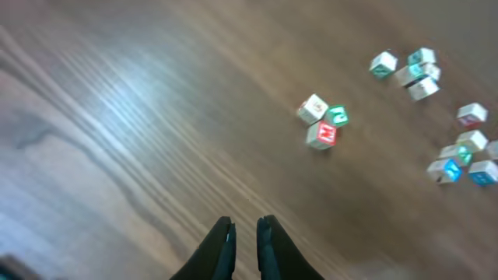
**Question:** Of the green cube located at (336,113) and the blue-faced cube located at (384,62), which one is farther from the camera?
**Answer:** The blue-faced cube.

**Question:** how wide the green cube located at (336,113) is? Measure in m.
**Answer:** Approx. 0.035 m.

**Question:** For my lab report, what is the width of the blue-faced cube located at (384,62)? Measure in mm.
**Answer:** Approx. 46 mm.

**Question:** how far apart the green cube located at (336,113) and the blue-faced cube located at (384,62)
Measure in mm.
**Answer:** Approx. 160 mm.

